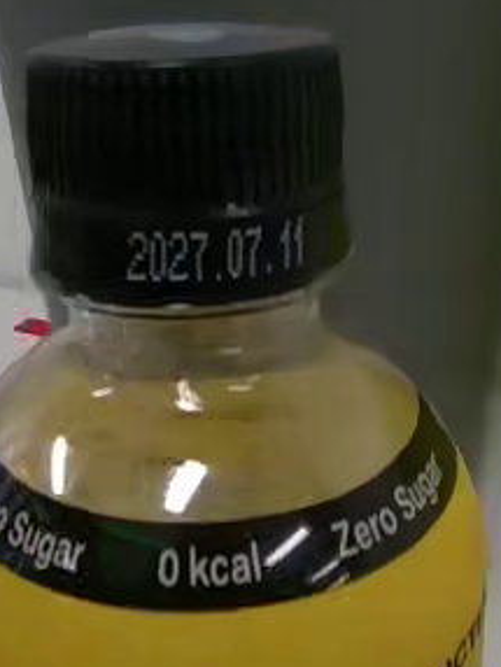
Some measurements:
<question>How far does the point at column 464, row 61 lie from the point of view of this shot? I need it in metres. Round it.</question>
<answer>0.24 m</answer>
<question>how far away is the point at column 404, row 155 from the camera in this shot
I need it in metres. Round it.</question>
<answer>0.24 m</answer>
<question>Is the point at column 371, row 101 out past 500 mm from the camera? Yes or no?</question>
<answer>no</answer>
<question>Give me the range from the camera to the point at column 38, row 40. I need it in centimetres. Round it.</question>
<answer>25 cm</answer>
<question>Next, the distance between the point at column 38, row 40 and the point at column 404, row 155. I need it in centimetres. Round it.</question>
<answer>11 cm</answer>
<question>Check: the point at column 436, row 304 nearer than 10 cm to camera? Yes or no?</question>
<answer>no</answer>
